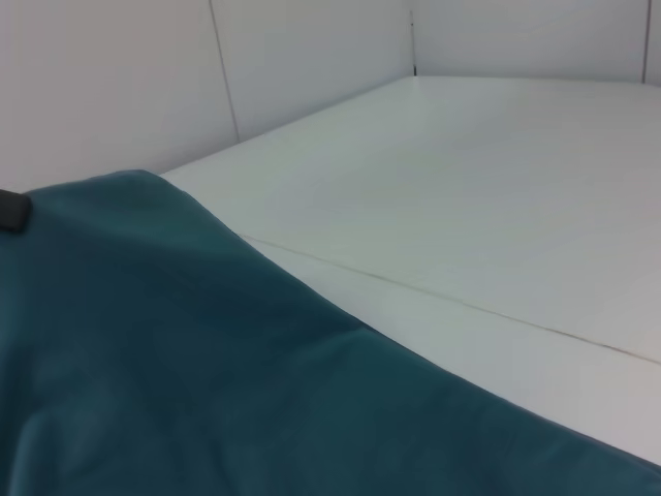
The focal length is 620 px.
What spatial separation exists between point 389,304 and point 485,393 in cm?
11.8

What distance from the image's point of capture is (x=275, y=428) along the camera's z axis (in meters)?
0.33

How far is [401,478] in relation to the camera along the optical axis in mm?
289

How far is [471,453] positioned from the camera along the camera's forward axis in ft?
0.97

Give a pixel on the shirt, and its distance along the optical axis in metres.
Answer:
(186, 372), 0.371 metres

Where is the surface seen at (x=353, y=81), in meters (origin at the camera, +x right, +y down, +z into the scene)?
(0.027, -0.271, 1.004)

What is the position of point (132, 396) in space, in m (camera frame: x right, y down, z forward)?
(-0.116, 0.083, 0.358)

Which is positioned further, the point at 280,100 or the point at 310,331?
the point at 280,100

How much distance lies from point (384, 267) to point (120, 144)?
0.43m

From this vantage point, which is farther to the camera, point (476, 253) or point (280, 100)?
point (280, 100)

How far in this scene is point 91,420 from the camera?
0.35 meters

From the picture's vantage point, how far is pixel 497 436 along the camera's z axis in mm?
303

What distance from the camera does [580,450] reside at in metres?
0.29

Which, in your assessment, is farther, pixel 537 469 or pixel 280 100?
pixel 280 100

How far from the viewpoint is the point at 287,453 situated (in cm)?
31.3

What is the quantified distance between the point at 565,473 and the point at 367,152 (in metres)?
0.52

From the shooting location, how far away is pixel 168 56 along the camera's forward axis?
0.78 metres

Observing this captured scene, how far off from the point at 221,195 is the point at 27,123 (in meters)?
0.22
